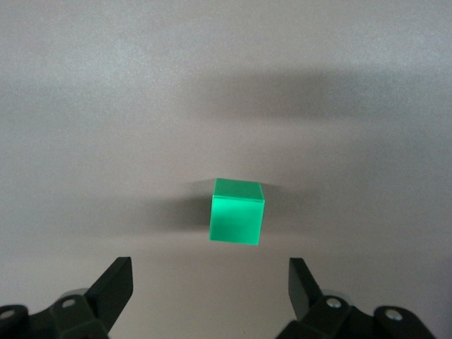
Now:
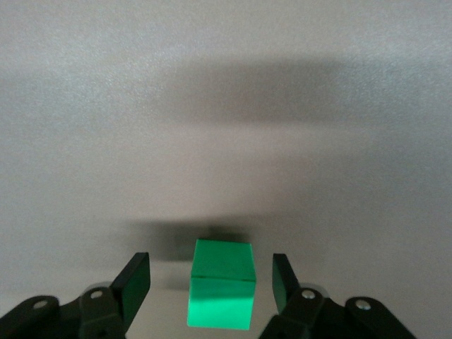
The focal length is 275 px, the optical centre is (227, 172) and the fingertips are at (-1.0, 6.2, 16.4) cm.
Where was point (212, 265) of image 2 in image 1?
[229, 192]
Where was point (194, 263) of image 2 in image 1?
[215, 190]
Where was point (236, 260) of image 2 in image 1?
[248, 190]
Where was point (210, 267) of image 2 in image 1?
[228, 193]
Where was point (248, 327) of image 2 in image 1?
[258, 245]
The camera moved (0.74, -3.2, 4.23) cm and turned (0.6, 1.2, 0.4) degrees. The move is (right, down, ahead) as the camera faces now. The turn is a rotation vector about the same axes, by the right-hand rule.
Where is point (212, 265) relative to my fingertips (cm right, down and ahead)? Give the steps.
Same point in image 1: (229, 192)
Lens distortion: small
Corrected for the turn = (229, 192) rotated by (-0.6, -1.2, -0.4) degrees = (223, 195)
Shift in y = 195 - 265 = -70 px
Pixels from centre = 195 - 172 = 23 px
Depth = (focal length · move down - pixels from centre · move ahead) / shift = (275 · (-3.2) - 23 · 4.23) / (-70) = (-880 - 97.29) / (-70) = -977.29 / (-70) = 14.0 cm
Right of the camera = (x - centre x) · depth / focal length = (212 - 227) · 14.0 / 275 = -0.8 cm
Down from the camera = (y - centre y) · depth / focal length = (265 - 172) · 14.0 / 275 = 4.7 cm
From the fingertips = (right, down, depth) - fingertips = (-0.8, 4.7, 14.0) - (-1.0, 6.2, 16.4) = (0.2, -1.5, -2.4) cm
Between the fingers? maybe
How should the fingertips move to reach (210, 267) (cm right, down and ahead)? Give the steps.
Same point in image 1: (228, 193)
Lens distortion: small
Corrected for the turn = (228, 193) rotated by (-0.6, -1.2, -0.4) degrees = (222, 196)
Shift in y = 196 - 267 = -71 px
Pixels from centre = 196 - 172 = 24 px
Depth = (focal length · move down - pixels from centre · move ahead) / shift = (275 · (-3.2) - 24 · 4.23) / (-71) = (-880 - 101.52) / (-71) = -981.52 / (-71) = 13.8 cm
Right of the camera = (x - centre x) · depth / focal length = (210 - 227) · 13.8 / 275 = -0.9 cm
Down from the camera = (y - centre y) · depth / focal length = (267 - 172) · 13.8 / 275 = 4.8 cm
From the fingertips = (right, down, depth) - fingertips = (-0.9, 4.8, 13.8) - (-1.0, 6.2, 16.4) = (0.1, -1.4, -2.6) cm
Between the fingers? maybe
